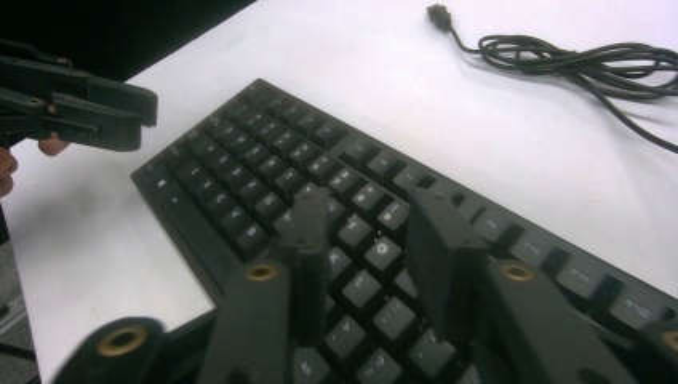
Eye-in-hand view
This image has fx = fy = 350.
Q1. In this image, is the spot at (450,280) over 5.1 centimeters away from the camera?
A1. yes

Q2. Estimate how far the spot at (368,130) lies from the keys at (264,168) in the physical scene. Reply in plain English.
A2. I'd say 7.5 centimeters.

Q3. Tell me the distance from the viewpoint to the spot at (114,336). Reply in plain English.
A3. 5.8 centimeters from the camera.

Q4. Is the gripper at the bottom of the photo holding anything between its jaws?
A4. No object can be seen held between its jaws, which are open above the keyboard.

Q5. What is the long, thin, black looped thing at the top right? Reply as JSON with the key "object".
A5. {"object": "cable"}

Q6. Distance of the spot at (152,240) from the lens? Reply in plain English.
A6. It's roughly 22.8 centimeters from the lens.

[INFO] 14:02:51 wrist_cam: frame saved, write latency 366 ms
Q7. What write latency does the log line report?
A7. The log line reports a write latency of 366 ms.

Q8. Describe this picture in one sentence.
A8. A black keyboard lies on a white table with its coiled cable behind it, seen past the dark jaws of a gripper, with another dark gripper and some fingers at the left.

